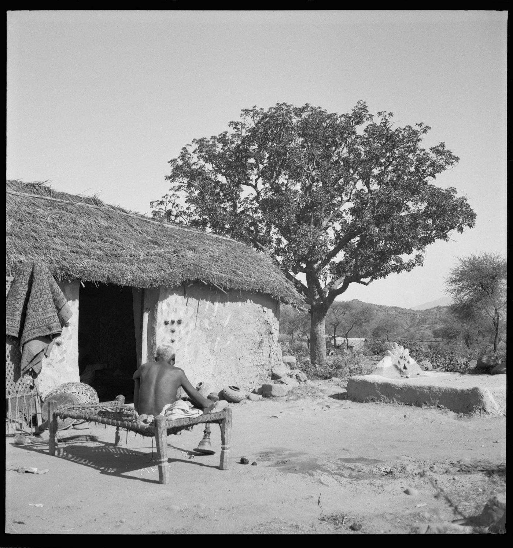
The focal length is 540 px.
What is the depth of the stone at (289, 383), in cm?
1048.0
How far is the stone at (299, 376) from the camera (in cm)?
1149.2
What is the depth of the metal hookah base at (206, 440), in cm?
547.7
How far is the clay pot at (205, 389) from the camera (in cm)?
874.2
